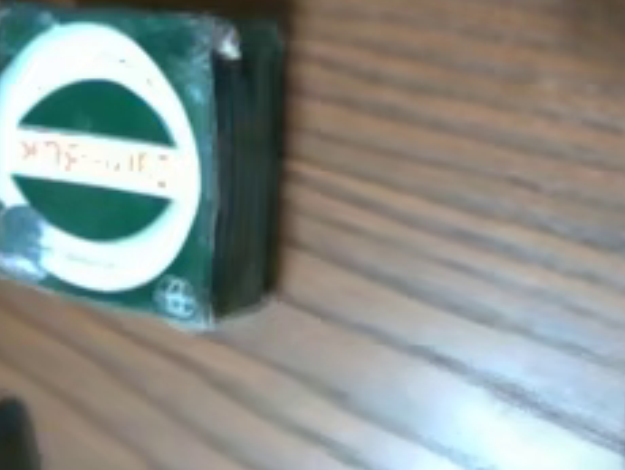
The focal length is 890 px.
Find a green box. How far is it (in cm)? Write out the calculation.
Location: (137, 101)
Edges: (121, 309), (139, 11)
Size in pixels = √((139 - 121)² + (309 - 11)²) = 299 px
Physical size ≈ 6.1 cm
Depth = focal length · physical size / size in pixels = 890 · 6.1 / 299 = 18.2 cm
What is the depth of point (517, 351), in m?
0.168
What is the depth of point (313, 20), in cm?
18.4
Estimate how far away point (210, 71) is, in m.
0.168
